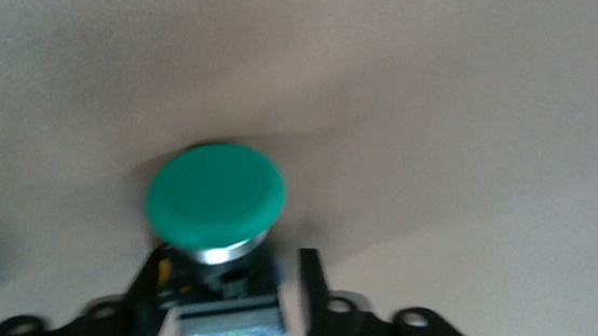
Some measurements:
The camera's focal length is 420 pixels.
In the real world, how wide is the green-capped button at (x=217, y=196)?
I'd put it at 38 millimeters.
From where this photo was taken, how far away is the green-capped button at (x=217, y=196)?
The green-capped button at (x=217, y=196) sits about 114 millimeters away.
